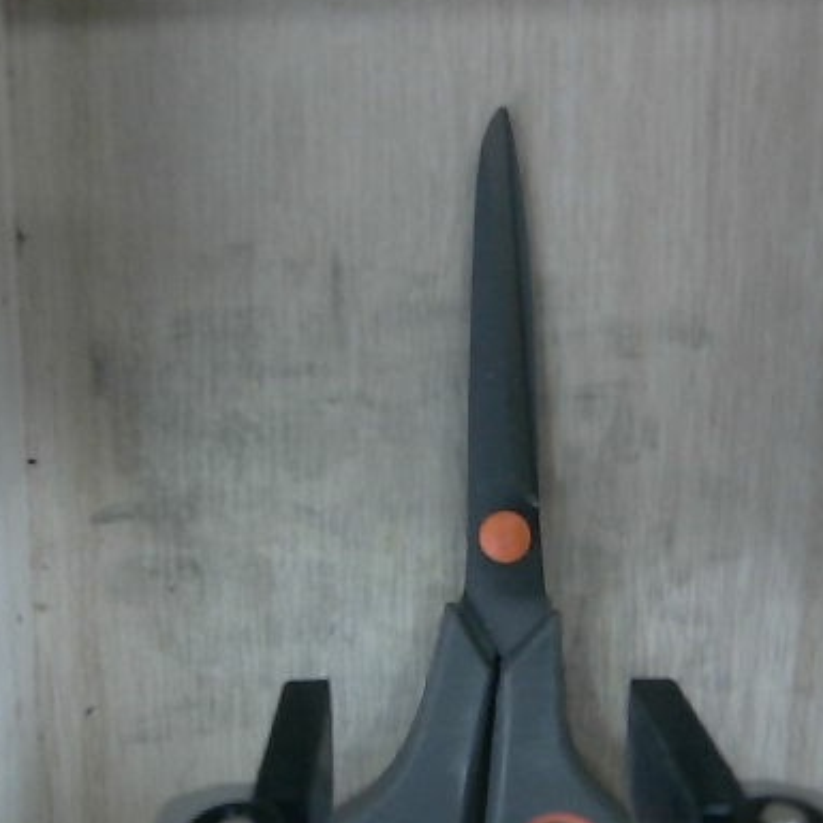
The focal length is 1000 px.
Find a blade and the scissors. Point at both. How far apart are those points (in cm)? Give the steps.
Blade: at (503, 447), depth ≈ 19.0 cm
Scissors: at (488, 772), depth ≈ 19.8 cm
Gap across the image ≈ 6.5 cm
Depth gap = 19.8 − 19.0 = 0.8 cm
Distance = √(gap across the image² + depth gap²) = √(6.5² + 0.8²) = 6.5 cm
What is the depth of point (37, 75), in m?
0.194
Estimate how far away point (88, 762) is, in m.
0.214
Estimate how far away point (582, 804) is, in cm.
19.6
